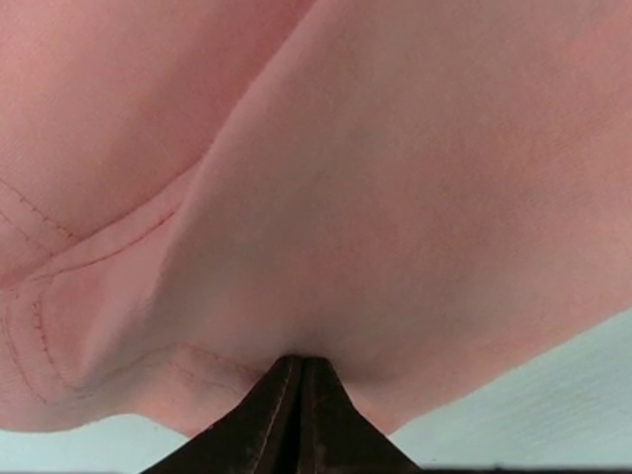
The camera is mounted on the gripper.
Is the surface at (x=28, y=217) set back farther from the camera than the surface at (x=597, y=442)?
no
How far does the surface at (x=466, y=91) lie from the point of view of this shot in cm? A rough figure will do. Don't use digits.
ten centimetres
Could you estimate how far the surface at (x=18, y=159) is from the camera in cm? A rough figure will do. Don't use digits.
twelve centimetres
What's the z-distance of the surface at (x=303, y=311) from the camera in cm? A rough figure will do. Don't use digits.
thirteen centimetres
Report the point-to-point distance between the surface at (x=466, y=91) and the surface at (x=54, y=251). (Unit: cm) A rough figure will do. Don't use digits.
nine centimetres
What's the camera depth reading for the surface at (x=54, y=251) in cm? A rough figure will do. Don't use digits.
thirteen centimetres
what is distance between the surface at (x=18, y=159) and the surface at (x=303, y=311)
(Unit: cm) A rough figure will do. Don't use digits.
six centimetres
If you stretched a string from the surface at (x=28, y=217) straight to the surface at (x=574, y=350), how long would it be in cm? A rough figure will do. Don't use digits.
twelve centimetres
